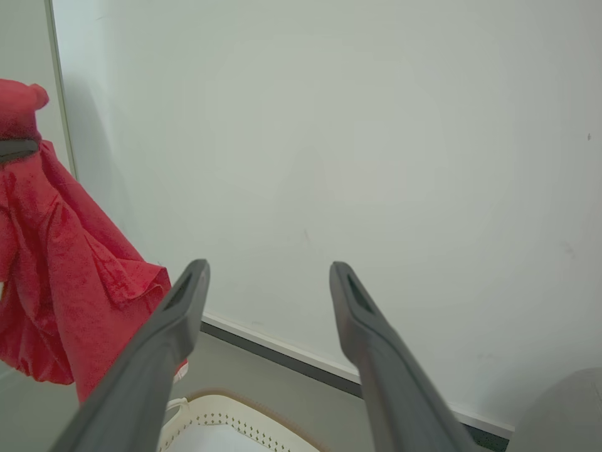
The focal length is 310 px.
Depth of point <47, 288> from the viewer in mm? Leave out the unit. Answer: 185
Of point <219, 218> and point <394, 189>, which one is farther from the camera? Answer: point <219, 218>
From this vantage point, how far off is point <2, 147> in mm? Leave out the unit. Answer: 171
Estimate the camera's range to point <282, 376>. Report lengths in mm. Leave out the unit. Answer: 750
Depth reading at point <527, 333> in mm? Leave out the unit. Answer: 528
